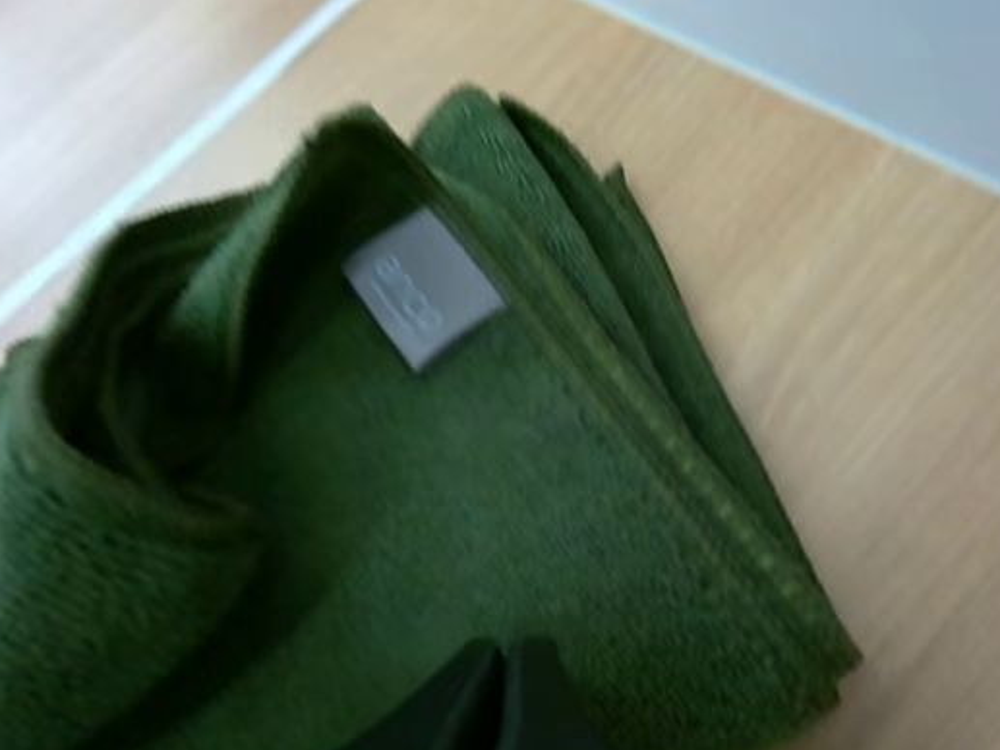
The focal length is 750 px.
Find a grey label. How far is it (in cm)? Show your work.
Pixel: (424, 287)
Endpoints: (376, 320), (467, 251)
Size in pixels = sqrt((467 - 376)^2 + (320 - 251)^2) = 114 px
Actual size: about 2.5 cm
Distance from the camera = focal length * actual size / size in pixels = 750 * 2.5 / 114 = 16.4 cm
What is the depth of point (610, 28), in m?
0.232
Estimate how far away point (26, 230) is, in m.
0.267
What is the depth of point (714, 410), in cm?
16.5
